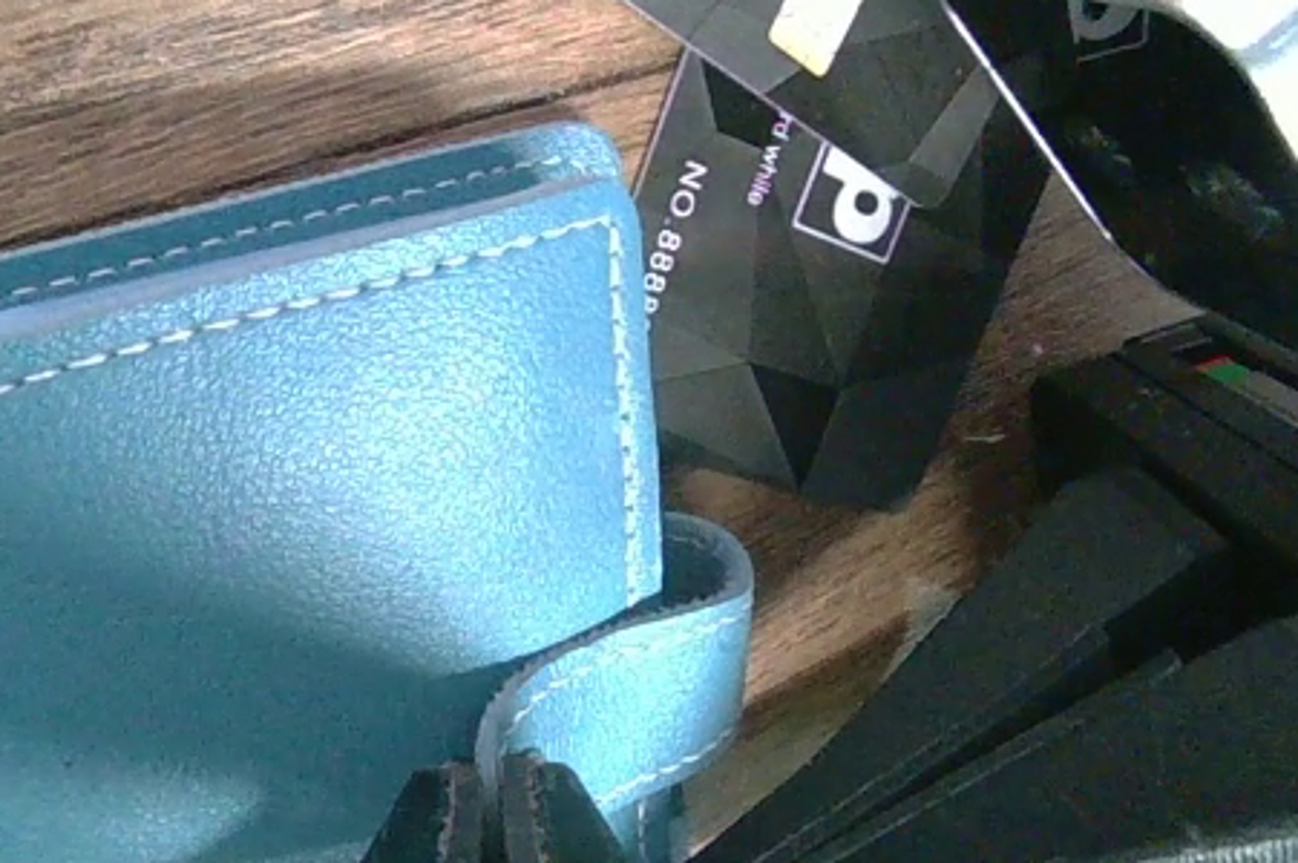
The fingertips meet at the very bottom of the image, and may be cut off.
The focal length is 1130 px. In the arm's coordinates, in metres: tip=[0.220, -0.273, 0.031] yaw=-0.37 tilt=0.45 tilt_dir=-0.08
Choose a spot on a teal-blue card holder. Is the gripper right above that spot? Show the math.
Teal-blue card holder: pixel (130, 527)
Spot straight below the gripper: (390, 692)
Gap right in the image: about -0.025 m
Gap up in the image: about 0.032 m
Image right, in the arm's axes = (cos(yaw), sin(yaw)) = (cos(-0.37), sin(-0.37)) = (0.932, -0.362)
Image up, in the arm's axes = (-sin(yaw), cos(yaw)) = (0.362, 0.932)
Move = gap right * image right + gap up * image up = -0.025 * (0.932, -0.362) + 0.032 * (0.362, 0.932) = (-0.012, 0.039) m
Target = tip + move = (0.220, -0.273) + (-0.012, 0.039) = (0.208, -0.234) m
Length of the move = sqrt((-0.012)^2 + 0.039^2) = 0.041 m
Lined up (within 0.02 m)? 0.041 >= 0.02, so no
